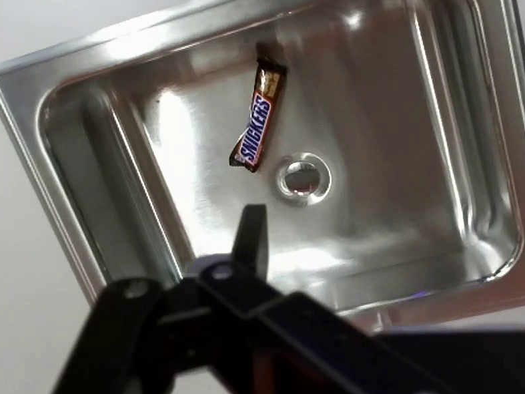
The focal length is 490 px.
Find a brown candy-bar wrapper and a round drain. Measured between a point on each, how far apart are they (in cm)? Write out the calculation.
Brown candy-bar wrapper: pixel (271, 75), depth ≈ 53.5 cm
Round drain: pixel (303, 179), depth ≈ 58.7 cm
Offset in the image plane ≈ 12.1 cm
Depth offset = 58.7 - 53.5 = 5.2 cm
Straight-line distance = sqrt(offset in the image plane^2 + depth offset^2) = sqrt(12.1^2 + 5.2^2) = 13.2 cm
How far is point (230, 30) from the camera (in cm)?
41.4
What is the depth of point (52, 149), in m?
0.467
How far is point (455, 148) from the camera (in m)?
0.548
